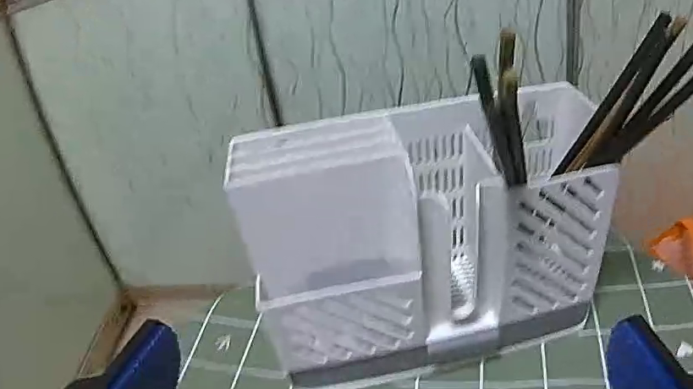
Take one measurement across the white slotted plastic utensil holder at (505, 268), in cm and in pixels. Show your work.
Actual size ≈ 18.4 cm
Edge pixels: (407, 107), (458, 360)
Apparent size = √((458 - 407)² + (360 - 107)²) = 258 px
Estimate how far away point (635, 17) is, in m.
0.668
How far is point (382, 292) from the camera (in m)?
0.318
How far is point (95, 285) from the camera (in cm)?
94.6
